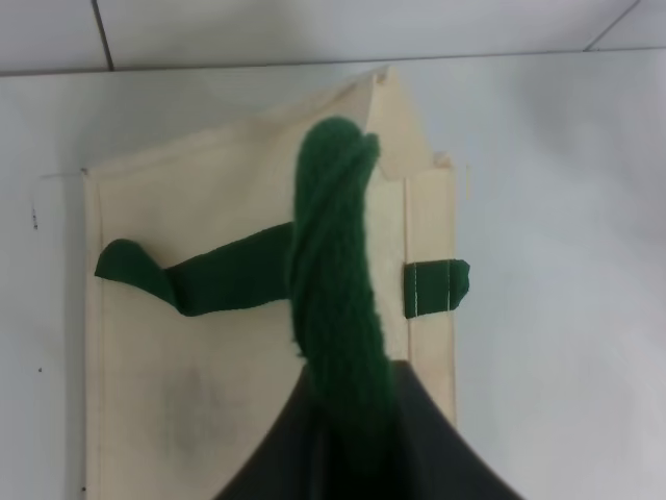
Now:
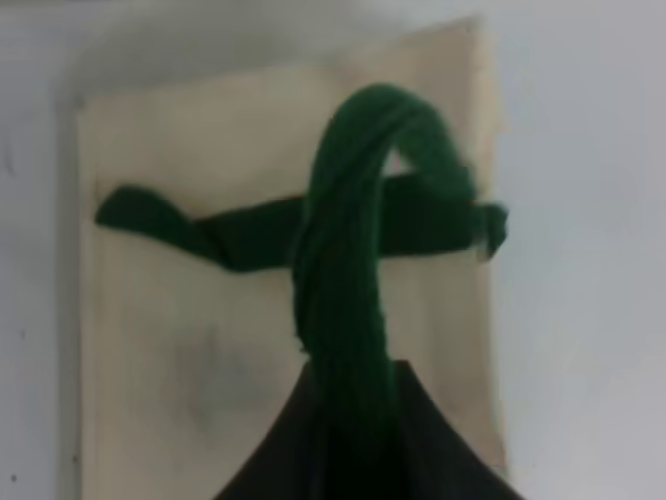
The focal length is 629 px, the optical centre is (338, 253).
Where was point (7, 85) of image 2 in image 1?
[27, 138]
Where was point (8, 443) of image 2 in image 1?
[13, 464]
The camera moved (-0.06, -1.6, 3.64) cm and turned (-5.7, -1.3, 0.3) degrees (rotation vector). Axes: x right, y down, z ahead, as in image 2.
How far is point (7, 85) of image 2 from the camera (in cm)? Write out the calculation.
Match in image 1: (27, 138)
Lens distortion: small
With the camera's turn undone = (27, 138) rotated by (5.7, 1.3, -0.3) degrees = (37, 75)
Disparity in x = 37 - 7 = 30 px
Pixels from centre = 37 - 338 = -301 px
Depth = (focal length * move right - pixels from centre * move ahead) / disparity = (629 * (-0.06) - (-301) * 3.64) / 30 = (-37.74 - (-1095.64)) / 30 = 1057.9 / 30 = 35.3 cm
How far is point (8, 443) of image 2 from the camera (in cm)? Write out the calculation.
Match in image 1: (13, 464)
Lens distortion: small
With the camera's turn undone = (13, 464) rotated by (5.7, 1.3, -0.3) degrees = (40, 396)
Disparity in y = 396 - 443 = -47 px
Pixels from centre = 396 - 253 = 143 px
Depth = (focal length * move down - pixels from centre * move ahead) / disparity = (629 * (-1.6) - 143 * 3.64) / (-47) = (-1006.4 - 520.52) / (-47) = -1526.92 / (-47) = 32.5 cm
